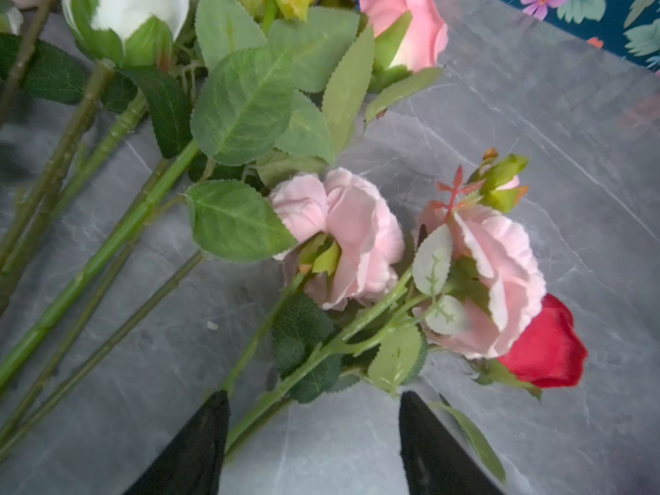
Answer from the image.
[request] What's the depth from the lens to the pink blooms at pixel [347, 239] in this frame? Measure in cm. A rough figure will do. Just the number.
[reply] 13
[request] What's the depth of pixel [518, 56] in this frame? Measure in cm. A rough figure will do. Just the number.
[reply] 34
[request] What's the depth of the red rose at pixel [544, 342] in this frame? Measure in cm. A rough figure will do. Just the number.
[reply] 15
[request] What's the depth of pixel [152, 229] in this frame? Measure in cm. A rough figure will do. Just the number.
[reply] 15
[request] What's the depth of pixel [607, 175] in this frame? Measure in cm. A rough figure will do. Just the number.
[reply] 32
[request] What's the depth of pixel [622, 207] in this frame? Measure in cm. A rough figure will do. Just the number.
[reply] 31
